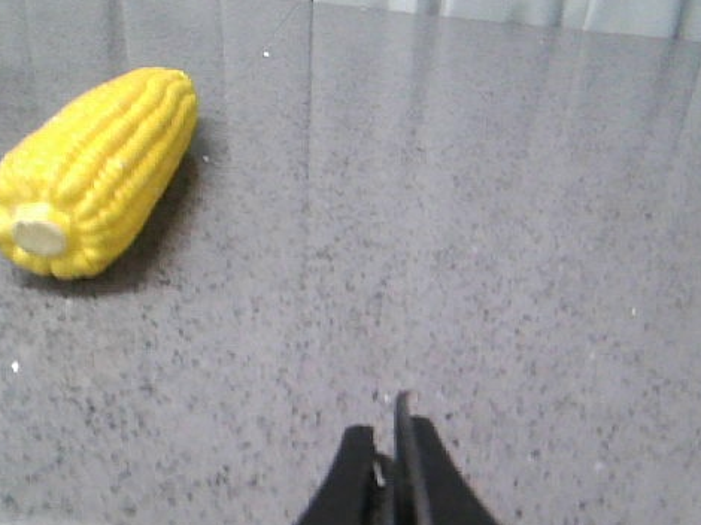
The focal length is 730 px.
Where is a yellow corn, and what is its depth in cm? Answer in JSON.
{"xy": [72, 194], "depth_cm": 25.1}
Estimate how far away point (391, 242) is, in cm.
32.0
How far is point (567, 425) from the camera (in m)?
0.229
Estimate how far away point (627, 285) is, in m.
0.306
